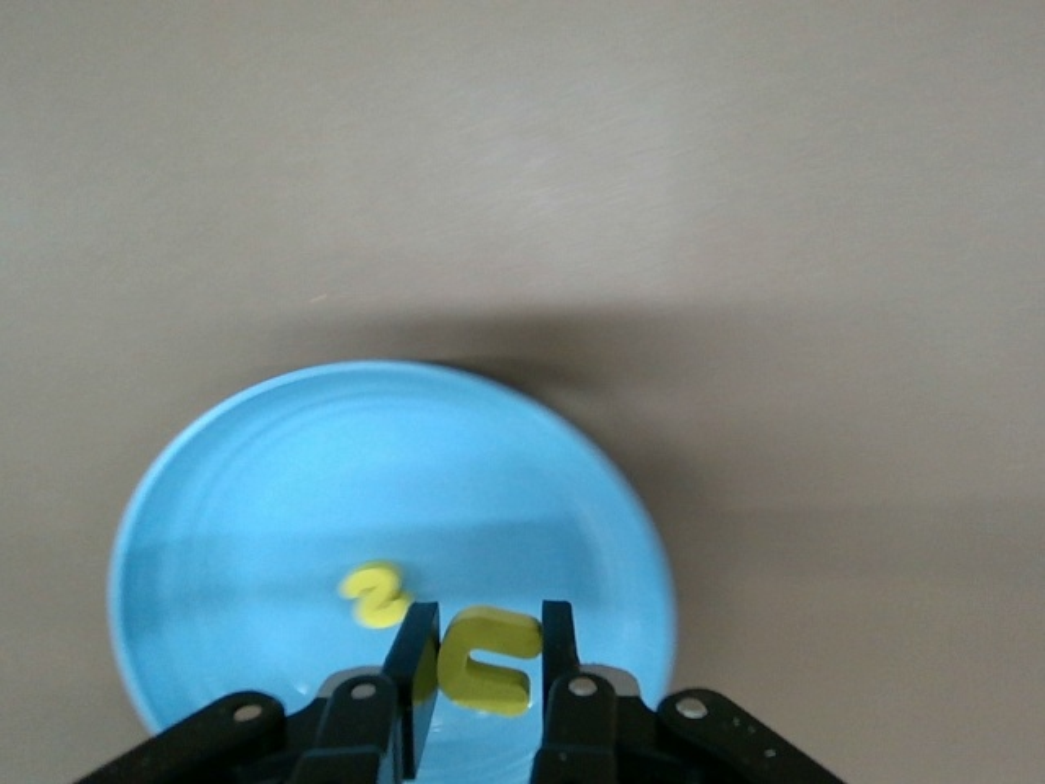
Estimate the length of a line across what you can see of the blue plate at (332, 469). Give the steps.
Physical size ≈ 18.3 cm
Opposite edges: (114, 553), (649, 523)
Size in the image = √((649 - 114)² + (553 - 523)²) = 536 px
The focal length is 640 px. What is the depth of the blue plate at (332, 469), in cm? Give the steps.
Distance from the camera = focal length × physical size / size in the image = 640 × 18.3 / 536 = 21.9 cm
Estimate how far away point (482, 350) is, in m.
0.223
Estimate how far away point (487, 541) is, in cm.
23.3
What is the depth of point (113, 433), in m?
0.233
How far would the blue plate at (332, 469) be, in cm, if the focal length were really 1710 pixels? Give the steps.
Distance from the camera = focal length × physical size / size in the image = 1710 × 18.3 / 536 = 58.4 cm
